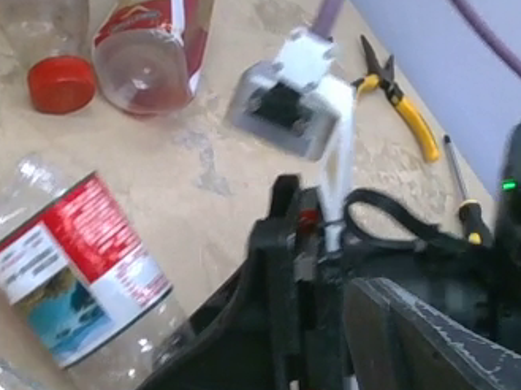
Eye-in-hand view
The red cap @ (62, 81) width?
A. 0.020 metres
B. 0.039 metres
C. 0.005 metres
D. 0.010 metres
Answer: B.
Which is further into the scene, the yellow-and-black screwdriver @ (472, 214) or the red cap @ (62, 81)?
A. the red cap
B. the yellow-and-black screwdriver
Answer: B.
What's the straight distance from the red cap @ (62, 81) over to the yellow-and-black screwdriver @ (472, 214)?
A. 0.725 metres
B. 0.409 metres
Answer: B.
